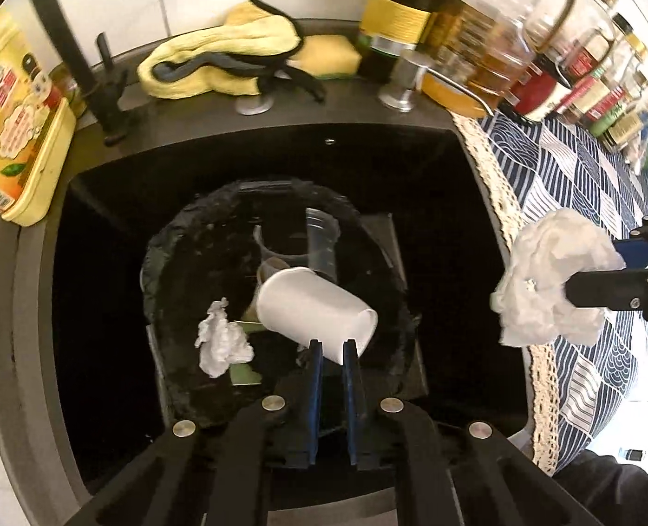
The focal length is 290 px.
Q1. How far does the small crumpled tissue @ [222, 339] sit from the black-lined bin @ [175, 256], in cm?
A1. 9.3 cm

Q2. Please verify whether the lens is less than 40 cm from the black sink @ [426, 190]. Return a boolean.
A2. true

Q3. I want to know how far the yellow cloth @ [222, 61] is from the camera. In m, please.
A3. 0.202 m

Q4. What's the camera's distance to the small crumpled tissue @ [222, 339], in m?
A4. 0.265 m

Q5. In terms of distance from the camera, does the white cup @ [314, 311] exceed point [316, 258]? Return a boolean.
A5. false

